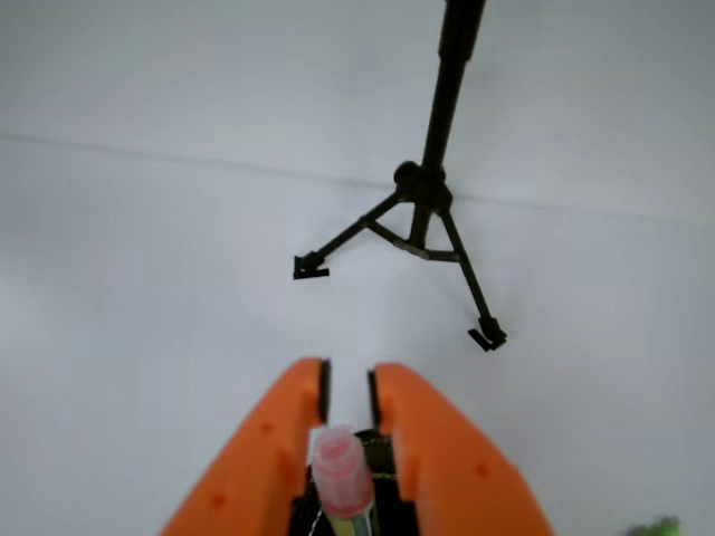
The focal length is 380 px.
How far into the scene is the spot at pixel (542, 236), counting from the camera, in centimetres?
37.2 cm

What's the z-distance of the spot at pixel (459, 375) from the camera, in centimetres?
28.8 cm

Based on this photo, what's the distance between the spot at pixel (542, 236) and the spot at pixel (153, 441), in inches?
14.5 in

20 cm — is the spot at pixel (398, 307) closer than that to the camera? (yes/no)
no

